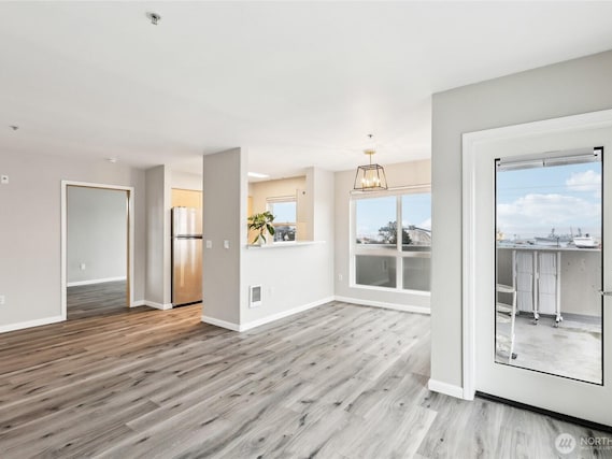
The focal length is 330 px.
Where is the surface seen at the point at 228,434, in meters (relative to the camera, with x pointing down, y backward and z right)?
(1.37, -2.22, -0.52)

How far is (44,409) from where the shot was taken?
8.43 feet

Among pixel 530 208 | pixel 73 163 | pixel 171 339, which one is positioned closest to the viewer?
pixel 530 208

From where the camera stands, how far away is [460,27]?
73.8 inches

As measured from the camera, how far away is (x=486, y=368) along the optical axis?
2.60 metres

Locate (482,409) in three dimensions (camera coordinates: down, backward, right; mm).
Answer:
(1339, -2467, 1316)

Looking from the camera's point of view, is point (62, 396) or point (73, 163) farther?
point (73, 163)

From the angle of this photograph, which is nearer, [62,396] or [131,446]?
[131,446]

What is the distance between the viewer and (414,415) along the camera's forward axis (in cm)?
243

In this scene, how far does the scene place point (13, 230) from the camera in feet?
15.1

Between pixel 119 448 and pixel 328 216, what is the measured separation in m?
4.66

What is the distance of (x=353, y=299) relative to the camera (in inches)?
240

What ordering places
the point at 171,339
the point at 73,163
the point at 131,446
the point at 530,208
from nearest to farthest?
the point at 131,446 < the point at 530,208 < the point at 171,339 < the point at 73,163

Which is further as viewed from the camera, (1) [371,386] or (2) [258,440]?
(1) [371,386]

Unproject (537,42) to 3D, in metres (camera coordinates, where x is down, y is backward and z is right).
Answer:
(-1.15, -2.02, 1.42)

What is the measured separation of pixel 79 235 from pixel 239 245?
6138mm

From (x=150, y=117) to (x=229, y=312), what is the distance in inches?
103

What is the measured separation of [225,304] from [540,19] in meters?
4.32

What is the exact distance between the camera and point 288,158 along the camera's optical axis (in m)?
5.18

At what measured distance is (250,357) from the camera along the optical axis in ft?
11.6

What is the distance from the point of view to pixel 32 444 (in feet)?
7.03

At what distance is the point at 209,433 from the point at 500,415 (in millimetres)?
2051

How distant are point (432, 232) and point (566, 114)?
1.20 m
